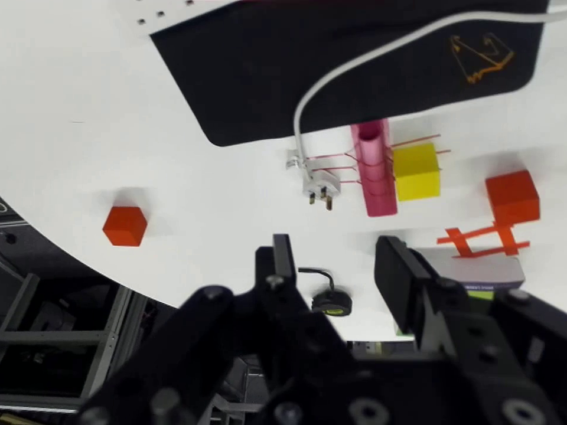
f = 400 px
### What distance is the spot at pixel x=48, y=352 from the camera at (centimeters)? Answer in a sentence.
The spot at pixel x=48, y=352 sits 230 centimeters from the camera.

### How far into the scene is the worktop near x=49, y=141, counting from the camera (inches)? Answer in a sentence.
In this image, the depth of the worktop near x=49, y=141 is roughly 22 inches.

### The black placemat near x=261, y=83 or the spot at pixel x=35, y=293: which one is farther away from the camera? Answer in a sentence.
Given the black placemat near x=261, y=83 and the spot at pixel x=35, y=293, the farther one from the lens is the spot at pixel x=35, y=293.

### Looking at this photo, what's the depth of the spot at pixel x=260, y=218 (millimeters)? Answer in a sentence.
Seen from the camera, the spot at pixel x=260, y=218 lies at a depth of 665 millimeters.

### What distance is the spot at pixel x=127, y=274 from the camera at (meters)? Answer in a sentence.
The distance from the camera to the spot at pixel x=127, y=274 is 0.86 meters.

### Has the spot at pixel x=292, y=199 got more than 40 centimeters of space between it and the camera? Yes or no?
Yes.

